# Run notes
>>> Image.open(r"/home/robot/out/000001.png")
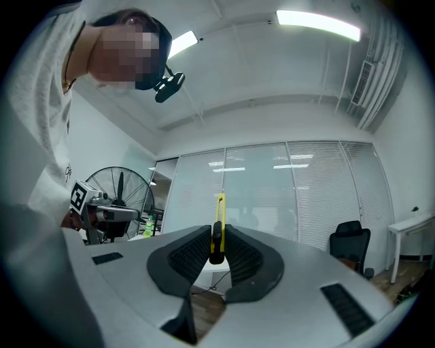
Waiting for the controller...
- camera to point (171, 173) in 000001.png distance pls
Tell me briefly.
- Around 7.4 ft.
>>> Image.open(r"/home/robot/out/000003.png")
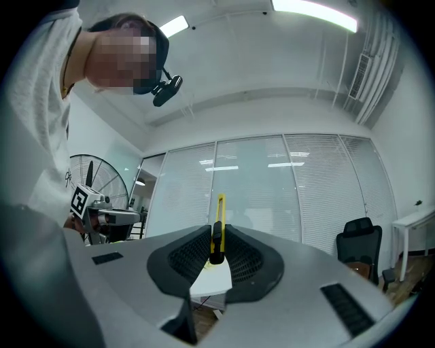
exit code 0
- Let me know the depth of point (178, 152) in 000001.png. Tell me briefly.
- Depth: 7.6 ft.
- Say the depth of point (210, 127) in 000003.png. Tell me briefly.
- Around 6.2 ft.
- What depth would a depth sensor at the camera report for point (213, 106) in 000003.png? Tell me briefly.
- Somewhere near 7.3 ft.
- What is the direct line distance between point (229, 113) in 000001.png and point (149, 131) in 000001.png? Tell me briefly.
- Roughly 7.3 ft in a straight line.
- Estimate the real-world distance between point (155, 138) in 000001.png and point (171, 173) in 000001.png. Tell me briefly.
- Best guess: 4.3 ft.
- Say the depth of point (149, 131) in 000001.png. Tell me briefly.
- I'd say 8.0 ft.
